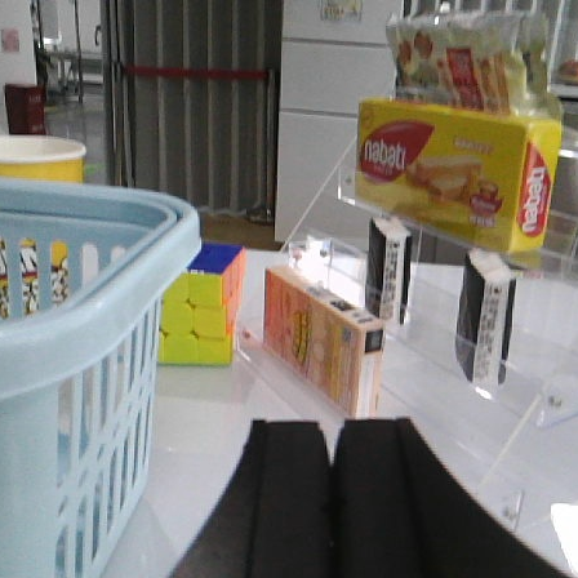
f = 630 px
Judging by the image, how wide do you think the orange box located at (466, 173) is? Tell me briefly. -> Approximately 9.3 centimeters.
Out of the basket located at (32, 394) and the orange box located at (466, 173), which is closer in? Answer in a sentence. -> The basket sits closer.
